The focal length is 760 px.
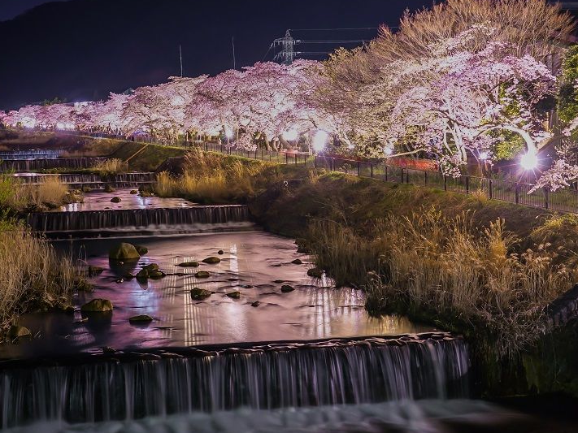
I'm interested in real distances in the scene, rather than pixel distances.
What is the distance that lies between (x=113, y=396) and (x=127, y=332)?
142 inches

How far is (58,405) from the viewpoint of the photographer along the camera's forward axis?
15.6 metres

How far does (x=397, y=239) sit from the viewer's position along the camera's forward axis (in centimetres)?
2625

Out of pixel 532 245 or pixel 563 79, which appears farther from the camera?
pixel 563 79

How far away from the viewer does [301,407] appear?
16545 mm

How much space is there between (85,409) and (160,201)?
32.5 meters

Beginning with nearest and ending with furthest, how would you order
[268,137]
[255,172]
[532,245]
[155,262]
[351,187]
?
[532,245] → [155,262] → [351,187] → [255,172] → [268,137]

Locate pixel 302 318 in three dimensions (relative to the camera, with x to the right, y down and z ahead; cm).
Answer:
(35, 276, 2076)

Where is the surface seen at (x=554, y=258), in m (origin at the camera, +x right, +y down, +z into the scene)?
(7.30, 1.16, 21.21)

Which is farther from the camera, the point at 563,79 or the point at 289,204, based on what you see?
the point at 289,204

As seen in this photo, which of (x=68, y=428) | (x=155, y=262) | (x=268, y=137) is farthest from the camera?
(x=268, y=137)

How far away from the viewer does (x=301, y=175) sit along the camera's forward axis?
43.0m

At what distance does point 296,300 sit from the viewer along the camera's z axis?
75.2 ft

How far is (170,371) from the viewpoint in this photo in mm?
16378

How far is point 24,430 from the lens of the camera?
50.5 ft

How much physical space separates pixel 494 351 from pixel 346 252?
983 centimetres

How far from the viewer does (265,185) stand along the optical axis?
148ft

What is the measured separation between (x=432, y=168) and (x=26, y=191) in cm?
2287

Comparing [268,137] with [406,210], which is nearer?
[406,210]

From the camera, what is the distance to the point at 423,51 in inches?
1499

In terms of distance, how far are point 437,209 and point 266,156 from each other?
29609 mm

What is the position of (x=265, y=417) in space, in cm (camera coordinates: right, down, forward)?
(-50, 425, 1620)

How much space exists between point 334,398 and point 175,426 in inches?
137
